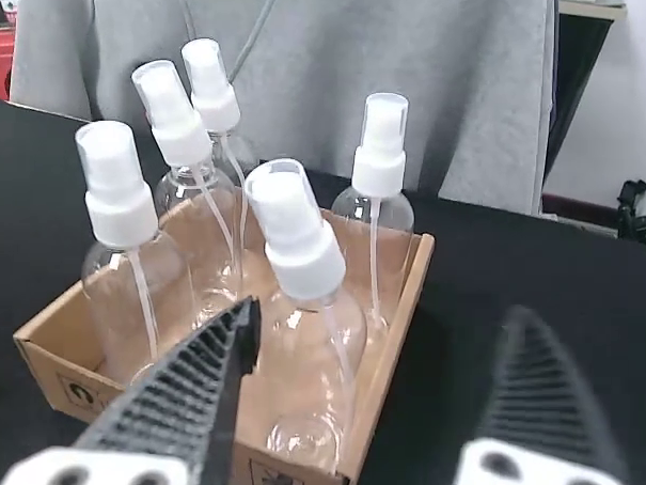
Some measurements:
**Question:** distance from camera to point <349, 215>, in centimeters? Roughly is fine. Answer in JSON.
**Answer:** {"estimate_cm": 22}

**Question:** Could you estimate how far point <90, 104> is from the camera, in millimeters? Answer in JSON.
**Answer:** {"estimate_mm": 528}

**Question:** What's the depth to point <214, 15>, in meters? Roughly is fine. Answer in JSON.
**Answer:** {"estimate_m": 0.43}

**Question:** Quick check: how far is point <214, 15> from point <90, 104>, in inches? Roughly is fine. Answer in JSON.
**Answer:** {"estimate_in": 8}

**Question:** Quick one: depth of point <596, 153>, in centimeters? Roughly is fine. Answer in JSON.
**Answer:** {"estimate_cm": 159}

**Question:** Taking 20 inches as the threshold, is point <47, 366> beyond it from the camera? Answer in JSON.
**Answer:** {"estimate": false}

